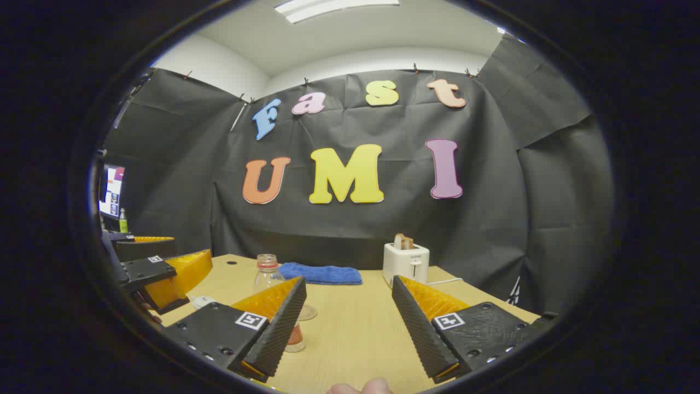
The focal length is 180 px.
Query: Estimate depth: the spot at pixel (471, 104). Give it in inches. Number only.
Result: 26.3
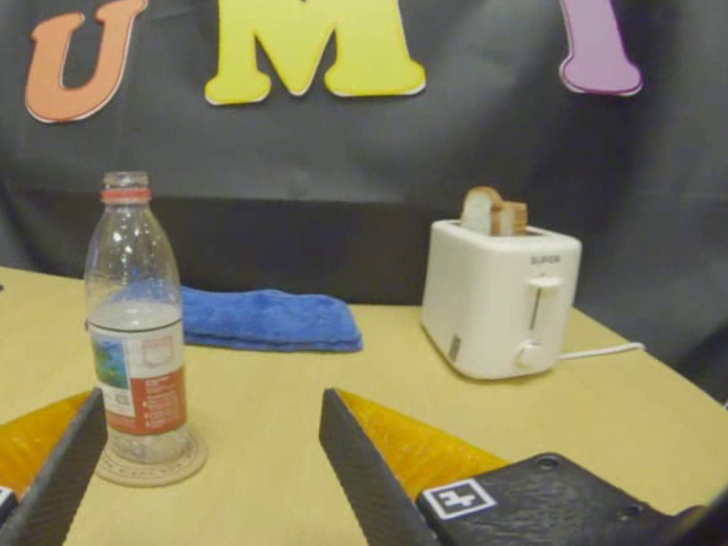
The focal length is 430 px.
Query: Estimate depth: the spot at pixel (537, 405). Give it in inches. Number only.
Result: 14.9
